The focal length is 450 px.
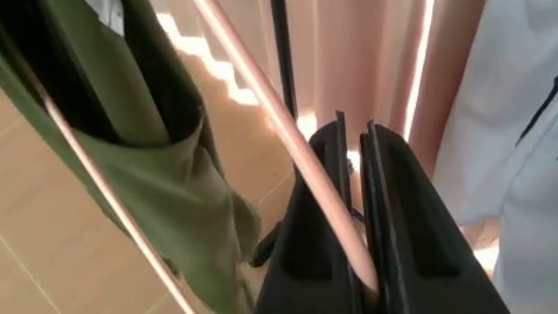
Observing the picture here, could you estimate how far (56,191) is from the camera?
1.346 m

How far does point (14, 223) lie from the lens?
1314mm

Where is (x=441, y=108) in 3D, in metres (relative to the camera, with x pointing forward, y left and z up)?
(0.801, -0.295, 0.088)

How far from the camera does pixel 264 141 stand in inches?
53.60

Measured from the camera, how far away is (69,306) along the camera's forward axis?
1.165m

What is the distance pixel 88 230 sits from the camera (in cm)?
126.5

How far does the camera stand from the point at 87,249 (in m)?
1.239

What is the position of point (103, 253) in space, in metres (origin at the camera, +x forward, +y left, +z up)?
(1.223, 0.448, -0.249)

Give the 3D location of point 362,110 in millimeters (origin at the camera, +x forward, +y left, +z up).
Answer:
(972, -181, 99)

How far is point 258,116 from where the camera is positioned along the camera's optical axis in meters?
1.413

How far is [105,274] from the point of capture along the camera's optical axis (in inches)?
46.93

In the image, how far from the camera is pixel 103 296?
1.164 metres
